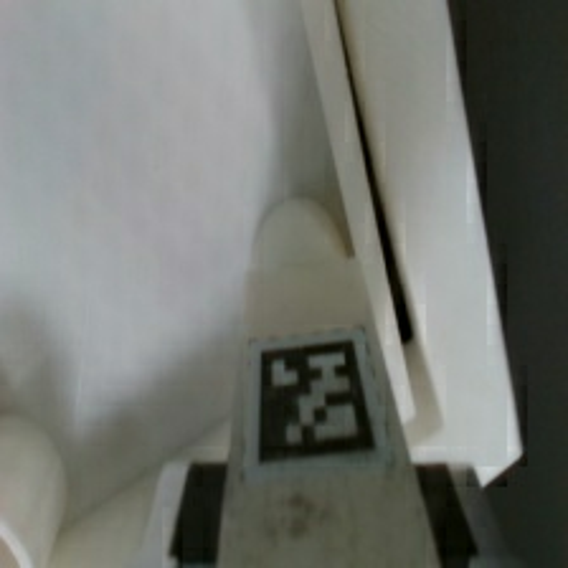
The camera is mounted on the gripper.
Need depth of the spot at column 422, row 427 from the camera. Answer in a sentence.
From the viewpoint of this photo, the spot at column 422, row 427 is 5.8 in away.
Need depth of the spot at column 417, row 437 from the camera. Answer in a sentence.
From the viewpoint of this photo, the spot at column 417, row 437 is 5.9 in away.
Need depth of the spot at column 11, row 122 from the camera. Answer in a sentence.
From the viewpoint of this photo, the spot at column 11, row 122 is 5.2 in away.
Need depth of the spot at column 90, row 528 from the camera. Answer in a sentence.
From the viewpoint of this photo, the spot at column 90, row 528 is 6.7 in away.
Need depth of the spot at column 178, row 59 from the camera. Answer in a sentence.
From the viewpoint of this photo, the spot at column 178, row 59 is 5.1 in away.
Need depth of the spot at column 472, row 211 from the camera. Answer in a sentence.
From the viewpoint of this photo, the spot at column 472, row 211 is 5.0 in away.
